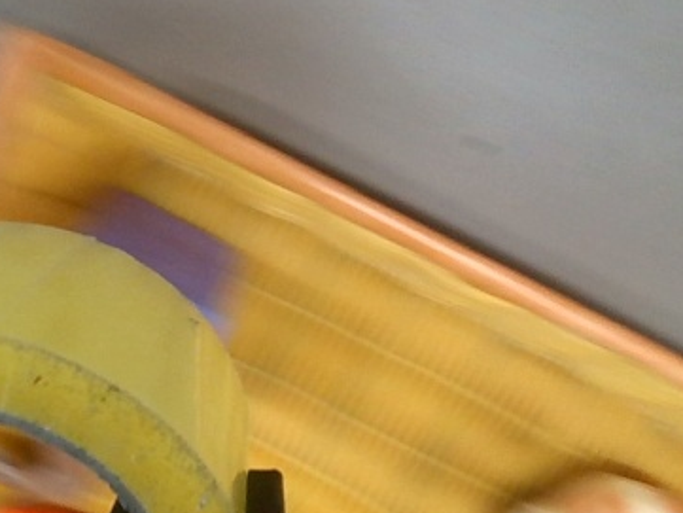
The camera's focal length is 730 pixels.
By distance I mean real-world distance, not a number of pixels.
spatial distance pixel (422, 479) to pixel (347, 358):
7 centimetres.
pixel (343, 99) depth from viewpoint:
31 centimetres.
Euclidean pixel (343, 99)–pixel (577, 89):
10 centimetres.
viewer distance to pixel (422, 479):
36 centimetres.
camera proximity pixel (184, 271) vs pixel (35, 159):
Pixel (35, 159).
pixel (91, 42) depth value:
30 centimetres.
